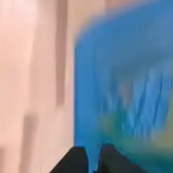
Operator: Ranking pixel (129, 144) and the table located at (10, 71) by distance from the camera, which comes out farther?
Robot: The table located at (10, 71).
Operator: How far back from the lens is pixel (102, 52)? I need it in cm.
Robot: 30.0 centimeters.
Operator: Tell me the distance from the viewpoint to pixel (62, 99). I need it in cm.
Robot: 30.1 centimeters.
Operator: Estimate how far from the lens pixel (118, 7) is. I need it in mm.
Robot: 329 millimeters.
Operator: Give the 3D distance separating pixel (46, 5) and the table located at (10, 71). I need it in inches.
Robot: 3.6 inches.
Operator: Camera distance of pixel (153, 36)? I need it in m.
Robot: 0.281 meters.
